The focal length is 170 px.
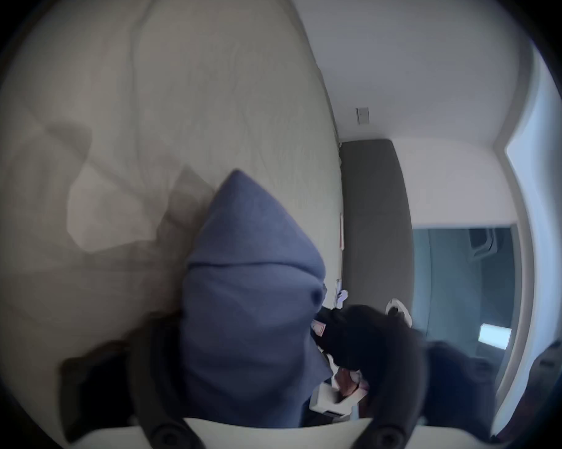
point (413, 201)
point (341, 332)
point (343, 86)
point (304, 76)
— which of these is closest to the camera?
point (341, 332)

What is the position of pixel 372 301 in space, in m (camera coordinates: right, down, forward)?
(0.580, 0.481, 0.934)

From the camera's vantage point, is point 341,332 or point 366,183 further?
point 366,183

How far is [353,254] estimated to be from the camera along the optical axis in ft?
3.566

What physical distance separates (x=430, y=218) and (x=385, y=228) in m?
0.420

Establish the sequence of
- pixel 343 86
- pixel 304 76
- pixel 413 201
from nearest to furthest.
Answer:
pixel 304 76
pixel 343 86
pixel 413 201

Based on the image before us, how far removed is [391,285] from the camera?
0.927 meters

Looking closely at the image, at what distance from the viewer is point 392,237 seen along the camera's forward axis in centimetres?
102.2

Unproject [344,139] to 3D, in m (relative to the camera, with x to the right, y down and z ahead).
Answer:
(0.588, -0.797, 1.440)

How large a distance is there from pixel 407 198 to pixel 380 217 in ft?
1.065

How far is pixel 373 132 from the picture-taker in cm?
129.1

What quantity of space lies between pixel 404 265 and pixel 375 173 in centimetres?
71.9

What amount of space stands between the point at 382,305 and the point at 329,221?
29.61 inches

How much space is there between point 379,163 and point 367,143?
0.787 feet

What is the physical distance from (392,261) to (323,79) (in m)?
1.308

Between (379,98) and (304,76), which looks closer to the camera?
(304,76)

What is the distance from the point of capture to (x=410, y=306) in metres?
0.823

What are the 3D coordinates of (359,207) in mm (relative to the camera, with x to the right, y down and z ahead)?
(561, -122, 1179)

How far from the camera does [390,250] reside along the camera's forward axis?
3.285ft

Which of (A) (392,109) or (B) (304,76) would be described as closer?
(B) (304,76)

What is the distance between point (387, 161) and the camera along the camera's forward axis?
120.3 centimetres

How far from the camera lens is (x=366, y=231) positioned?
110.4 cm

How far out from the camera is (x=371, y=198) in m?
1.164
